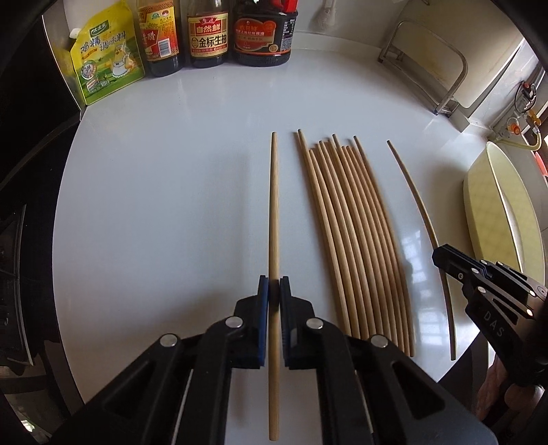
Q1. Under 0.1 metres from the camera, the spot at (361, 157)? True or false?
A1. False.

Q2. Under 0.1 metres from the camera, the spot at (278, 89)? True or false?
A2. False.

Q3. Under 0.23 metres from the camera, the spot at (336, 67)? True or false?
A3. False.

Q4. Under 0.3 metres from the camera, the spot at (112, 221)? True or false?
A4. True.

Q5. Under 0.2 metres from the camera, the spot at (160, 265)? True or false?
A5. True.

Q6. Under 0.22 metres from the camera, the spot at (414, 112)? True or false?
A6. False.

